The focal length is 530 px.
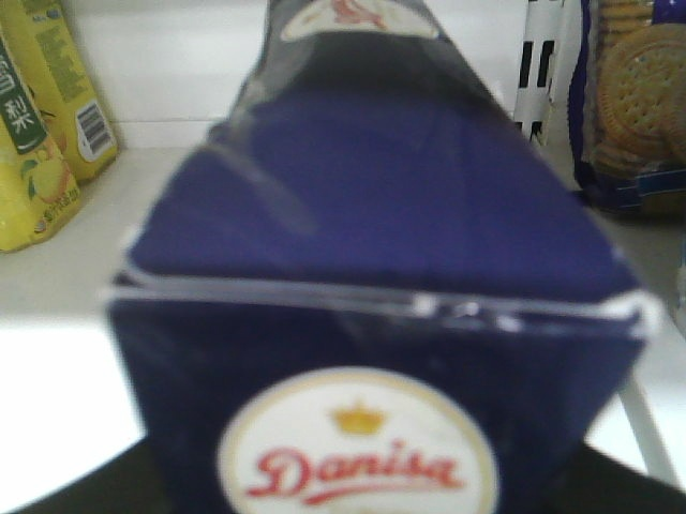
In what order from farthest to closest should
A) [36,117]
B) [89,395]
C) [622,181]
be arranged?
[36,117] → [622,181] → [89,395]

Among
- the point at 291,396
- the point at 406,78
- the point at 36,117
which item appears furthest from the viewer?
the point at 36,117

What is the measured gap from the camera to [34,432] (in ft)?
0.59

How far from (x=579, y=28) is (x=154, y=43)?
0.25 metres

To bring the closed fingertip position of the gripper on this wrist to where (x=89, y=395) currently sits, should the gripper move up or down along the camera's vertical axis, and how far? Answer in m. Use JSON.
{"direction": "down", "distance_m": 0.025}

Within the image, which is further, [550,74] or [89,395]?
[550,74]

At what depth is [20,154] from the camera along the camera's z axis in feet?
0.86

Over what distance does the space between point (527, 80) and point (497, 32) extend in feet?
0.12

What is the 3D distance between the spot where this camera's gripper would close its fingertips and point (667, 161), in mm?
184

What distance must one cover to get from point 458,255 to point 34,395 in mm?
197

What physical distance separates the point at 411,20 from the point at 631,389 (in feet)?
0.47

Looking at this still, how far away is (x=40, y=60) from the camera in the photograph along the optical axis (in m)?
0.28

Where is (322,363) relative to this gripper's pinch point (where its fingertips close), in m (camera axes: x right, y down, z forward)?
(-0.002, -0.019, -0.070)

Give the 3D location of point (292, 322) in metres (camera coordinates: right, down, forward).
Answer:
(-0.005, 0.007, 0.048)

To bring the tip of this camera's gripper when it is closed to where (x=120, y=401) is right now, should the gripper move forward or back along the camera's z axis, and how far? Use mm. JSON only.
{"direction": "forward", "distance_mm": 69}

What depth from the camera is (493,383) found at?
56 millimetres

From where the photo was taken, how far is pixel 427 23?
10.4 centimetres

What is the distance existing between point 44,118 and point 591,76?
271 mm

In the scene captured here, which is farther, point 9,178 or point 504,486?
point 9,178

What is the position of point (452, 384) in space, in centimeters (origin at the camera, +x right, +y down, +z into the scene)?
(1.1, 1.5, 5.4)

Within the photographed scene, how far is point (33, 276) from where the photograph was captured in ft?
0.84

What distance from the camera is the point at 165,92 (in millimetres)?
352

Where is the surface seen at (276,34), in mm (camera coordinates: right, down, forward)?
(-13, -39, 99)

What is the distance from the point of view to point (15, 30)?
0.26 meters

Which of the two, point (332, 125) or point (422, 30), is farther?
point (422, 30)

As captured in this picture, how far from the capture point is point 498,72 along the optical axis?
320 mm
